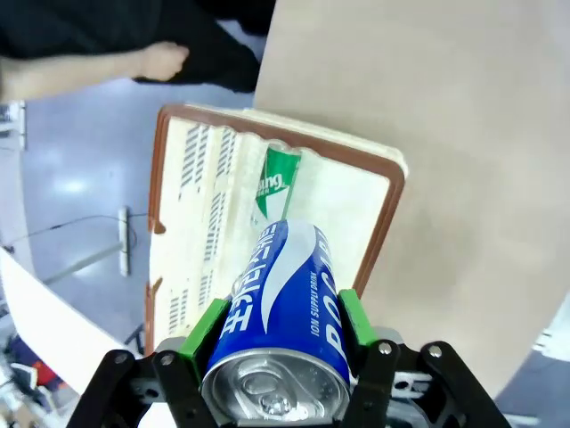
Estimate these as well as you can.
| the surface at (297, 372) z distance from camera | 9.8 cm |
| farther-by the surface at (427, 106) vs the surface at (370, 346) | 29.4 cm |
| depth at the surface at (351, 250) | 49.4 cm |
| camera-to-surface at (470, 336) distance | 46.1 cm |
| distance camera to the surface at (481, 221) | 41.2 cm |
